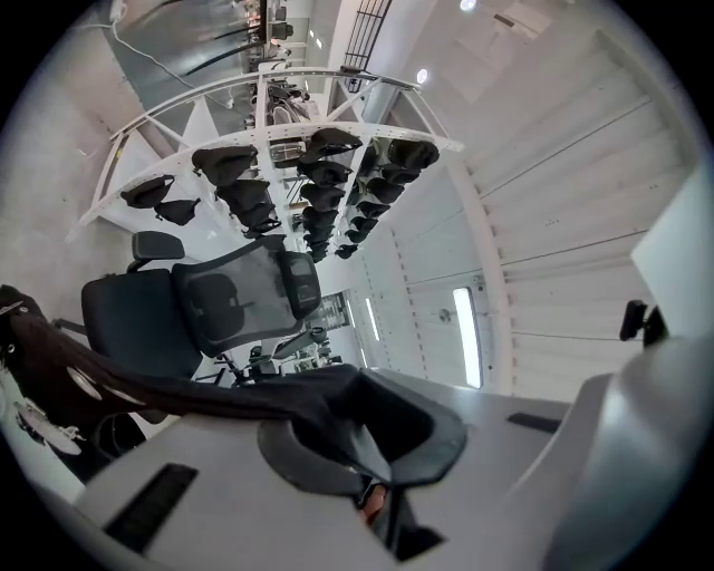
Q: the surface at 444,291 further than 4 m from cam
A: no
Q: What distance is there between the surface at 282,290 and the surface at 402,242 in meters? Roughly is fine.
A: about 2.8 m
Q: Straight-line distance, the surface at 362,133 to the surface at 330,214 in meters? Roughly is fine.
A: about 0.6 m
